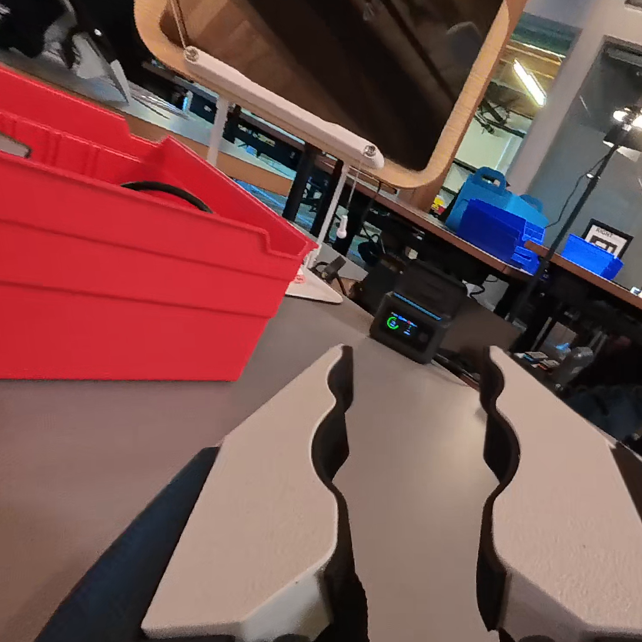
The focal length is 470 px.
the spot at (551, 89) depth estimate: 149.5 inches.
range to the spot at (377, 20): 21.3 inches.
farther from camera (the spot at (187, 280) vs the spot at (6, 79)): The spot at (6, 79).
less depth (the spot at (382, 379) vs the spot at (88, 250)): The spot at (88, 250).
